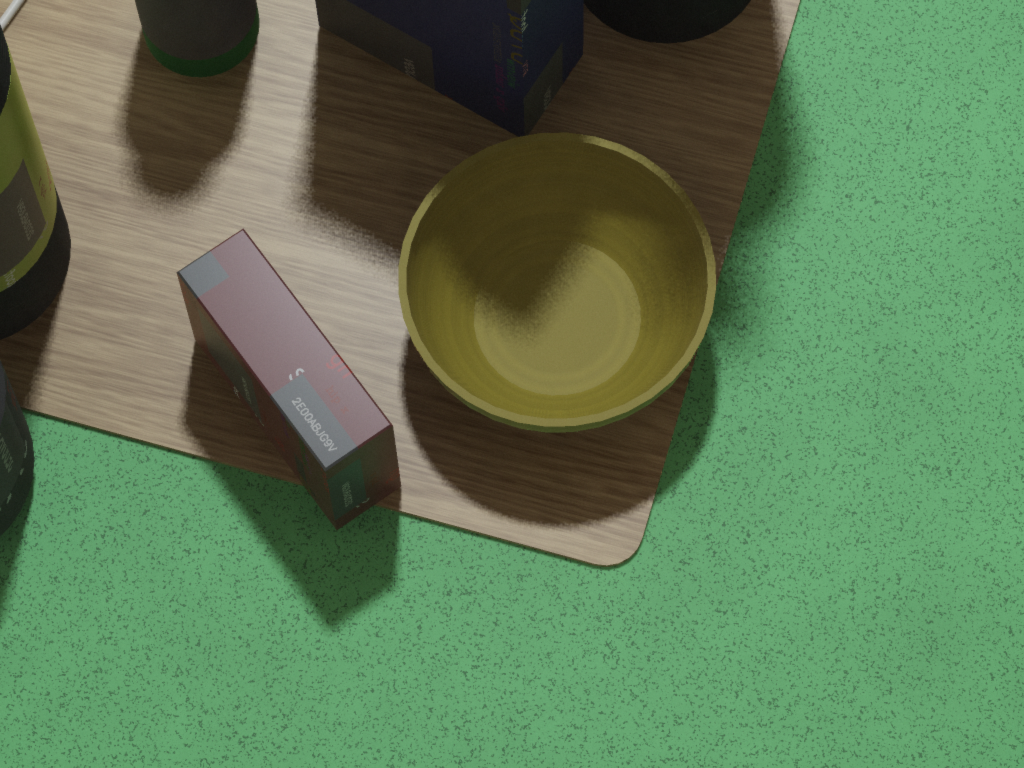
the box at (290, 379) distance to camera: 121cm.
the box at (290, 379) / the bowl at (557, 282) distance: 13cm.
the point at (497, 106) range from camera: 130cm.
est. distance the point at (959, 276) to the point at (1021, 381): 5cm.
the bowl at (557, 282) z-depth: 129cm.
